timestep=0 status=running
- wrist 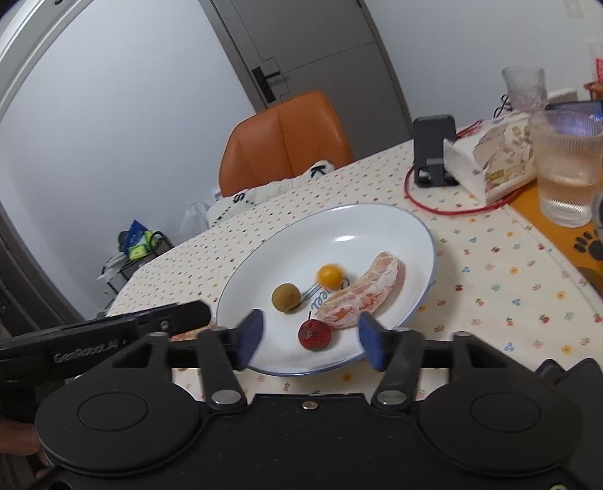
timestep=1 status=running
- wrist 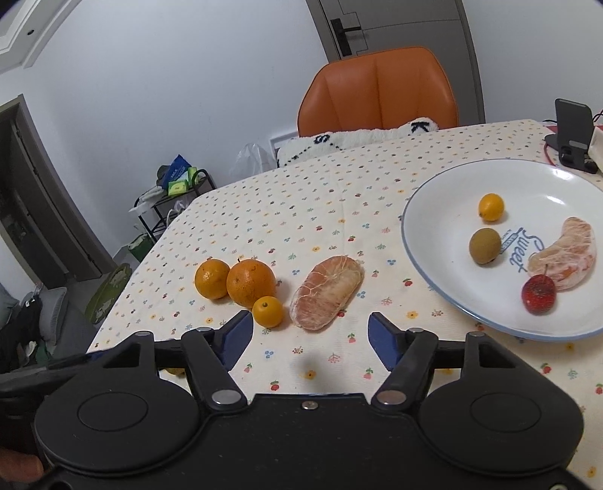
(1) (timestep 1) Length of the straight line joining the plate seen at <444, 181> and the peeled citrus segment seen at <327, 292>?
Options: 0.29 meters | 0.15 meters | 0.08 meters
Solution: 0.15 meters
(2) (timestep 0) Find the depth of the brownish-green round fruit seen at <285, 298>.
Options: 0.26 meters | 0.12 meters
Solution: 0.26 meters
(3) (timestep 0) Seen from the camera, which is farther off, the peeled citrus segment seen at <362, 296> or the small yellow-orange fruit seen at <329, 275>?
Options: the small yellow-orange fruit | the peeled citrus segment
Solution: the small yellow-orange fruit
